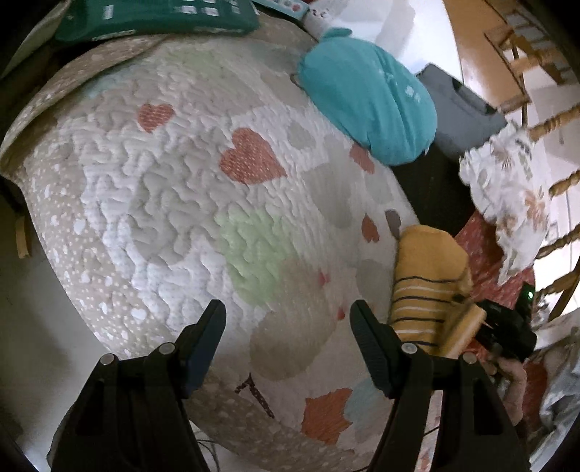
Depth reading at the quilt at (181, 189)?
Answer: 7.4 inches
What distance separates point (397, 262) from the camera?
Answer: 17.0 inches
Which one is more distant from the lens: point (406, 314) or point (329, 322)?
Answer: point (406, 314)
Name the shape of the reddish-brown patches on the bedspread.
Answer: Heart-shaped
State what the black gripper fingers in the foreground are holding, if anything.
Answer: The black gripper fingers in the foreground are open and not holding anything.
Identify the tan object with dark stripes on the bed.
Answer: It is a piece of folded or bunched-up striped fabric.
